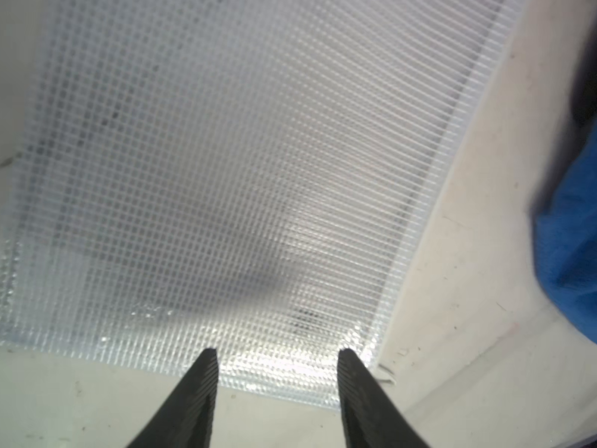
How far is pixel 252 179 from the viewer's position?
0.109 m

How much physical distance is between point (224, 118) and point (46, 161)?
6.7cm

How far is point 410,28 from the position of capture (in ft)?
0.367

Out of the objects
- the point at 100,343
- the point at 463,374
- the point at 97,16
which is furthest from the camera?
the point at 463,374

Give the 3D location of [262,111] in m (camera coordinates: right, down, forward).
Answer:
(-0.015, -0.044, 0.103)

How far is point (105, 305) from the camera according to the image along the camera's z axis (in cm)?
10.4

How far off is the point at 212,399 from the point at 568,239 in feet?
0.688

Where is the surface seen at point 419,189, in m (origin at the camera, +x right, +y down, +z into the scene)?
(0.061, -0.017, 0.132)

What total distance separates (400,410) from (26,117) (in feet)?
0.777

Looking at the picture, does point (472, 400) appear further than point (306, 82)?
Yes

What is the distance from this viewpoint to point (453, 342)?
0.552 feet

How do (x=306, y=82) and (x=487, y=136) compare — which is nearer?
(x=306, y=82)

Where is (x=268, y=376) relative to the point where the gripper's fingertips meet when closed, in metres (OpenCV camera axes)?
(-0.011, 0.028, 0.040)

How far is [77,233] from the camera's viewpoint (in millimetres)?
94

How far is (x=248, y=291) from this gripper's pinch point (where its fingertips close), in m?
0.037

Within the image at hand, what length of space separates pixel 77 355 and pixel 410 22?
200mm

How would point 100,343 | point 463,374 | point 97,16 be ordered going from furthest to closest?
point 463,374 > point 100,343 > point 97,16

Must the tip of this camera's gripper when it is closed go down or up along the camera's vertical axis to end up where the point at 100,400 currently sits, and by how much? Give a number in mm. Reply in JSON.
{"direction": "down", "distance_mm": 28}

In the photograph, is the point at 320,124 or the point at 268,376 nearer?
the point at 320,124

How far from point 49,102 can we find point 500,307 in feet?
0.837

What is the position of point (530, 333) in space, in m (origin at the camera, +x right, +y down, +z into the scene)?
(0.163, 0.072, 0.189)

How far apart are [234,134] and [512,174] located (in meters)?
0.153

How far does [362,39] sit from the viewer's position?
0.352 ft

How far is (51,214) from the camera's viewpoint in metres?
0.090

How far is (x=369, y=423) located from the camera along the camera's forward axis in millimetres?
65

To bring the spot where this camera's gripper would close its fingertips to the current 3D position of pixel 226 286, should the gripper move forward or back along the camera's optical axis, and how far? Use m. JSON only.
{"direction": "forward", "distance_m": 0.022}

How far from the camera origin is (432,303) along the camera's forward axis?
0.507 ft
